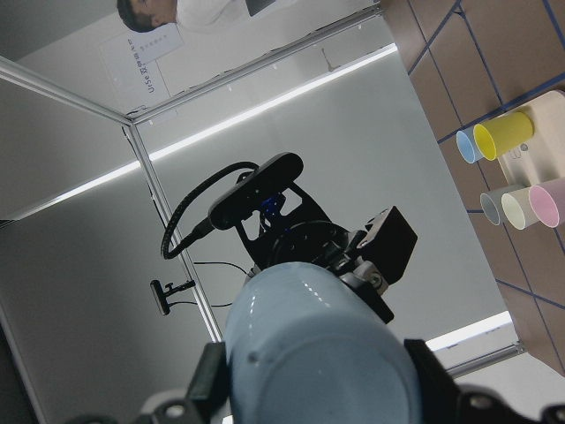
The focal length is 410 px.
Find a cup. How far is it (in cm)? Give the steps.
Position in the image: (499, 134)
Opposite edges: (495, 119), (512, 148)
Apparent size = sqrt((512 - 495)^2 + (148 - 119)^2) = 34 px
Real size ≈ 6.4 cm
Depth = focal length * real size / apparent size = 410 * 6.4 / 34 = 77.2 cm
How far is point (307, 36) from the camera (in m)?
1.377
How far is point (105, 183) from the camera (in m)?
2.679
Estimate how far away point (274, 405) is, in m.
0.121
